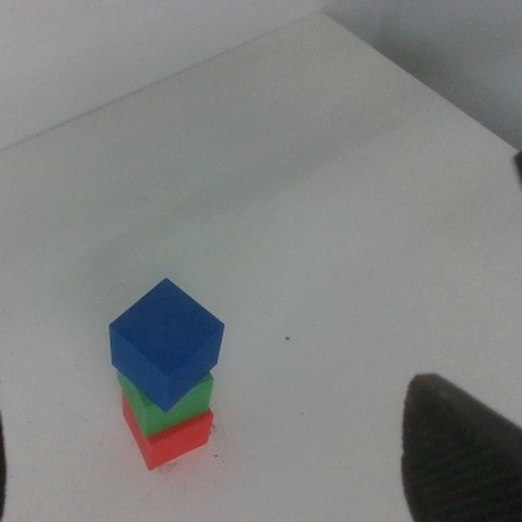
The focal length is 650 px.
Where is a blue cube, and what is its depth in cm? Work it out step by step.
Pixel: (167, 332)
Edge pixels: (129, 378), (201, 306)
Apparent span = sqrt((201 - 129)^2 + (378 - 306)^2) = 102 px
True span ≈ 6.4 cm
Depth = focal length * true span / apparent span = 650 * 6.4 / 102 = 40.8 cm
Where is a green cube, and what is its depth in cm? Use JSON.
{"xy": [154, 419], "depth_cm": 42.9}
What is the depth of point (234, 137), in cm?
70.0
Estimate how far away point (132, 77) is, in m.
0.726
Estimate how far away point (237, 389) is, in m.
0.530
